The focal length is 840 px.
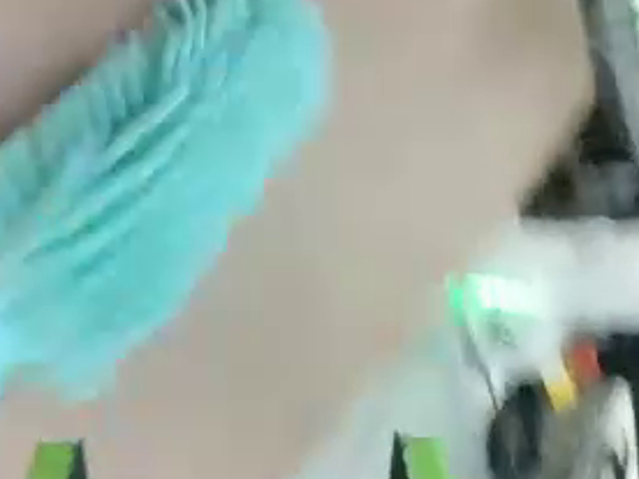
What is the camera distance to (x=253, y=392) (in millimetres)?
519

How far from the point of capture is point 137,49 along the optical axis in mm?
406

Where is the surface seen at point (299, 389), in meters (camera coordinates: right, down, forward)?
(-0.012, 0.101, 0.558)

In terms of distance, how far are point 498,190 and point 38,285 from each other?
56.2 centimetres

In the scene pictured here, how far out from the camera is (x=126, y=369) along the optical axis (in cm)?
43.4

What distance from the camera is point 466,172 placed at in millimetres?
755

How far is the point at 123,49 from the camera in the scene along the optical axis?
410mm

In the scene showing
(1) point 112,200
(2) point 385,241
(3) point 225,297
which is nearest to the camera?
(1) point 112,200

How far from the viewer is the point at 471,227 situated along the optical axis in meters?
0.762

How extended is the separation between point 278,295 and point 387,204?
0.147 metres

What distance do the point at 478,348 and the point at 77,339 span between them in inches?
30.08

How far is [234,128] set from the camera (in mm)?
429

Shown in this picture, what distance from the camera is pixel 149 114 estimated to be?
0.386m

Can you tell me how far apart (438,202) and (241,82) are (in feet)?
1.035

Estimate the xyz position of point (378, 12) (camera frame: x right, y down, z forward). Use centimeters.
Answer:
(4.7, -17.4, 63.2)

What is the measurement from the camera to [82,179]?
359mm

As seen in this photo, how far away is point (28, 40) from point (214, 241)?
0.441 ft

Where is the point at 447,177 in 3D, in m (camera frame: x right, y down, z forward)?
(0.112, -0.054, 0.728)

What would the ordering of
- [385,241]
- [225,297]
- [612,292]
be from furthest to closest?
[612,292] > [385,241] > [225,297]

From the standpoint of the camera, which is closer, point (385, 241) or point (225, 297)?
point (225, 297)

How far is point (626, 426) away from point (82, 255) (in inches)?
45.89

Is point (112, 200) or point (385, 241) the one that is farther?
point (385, 241)
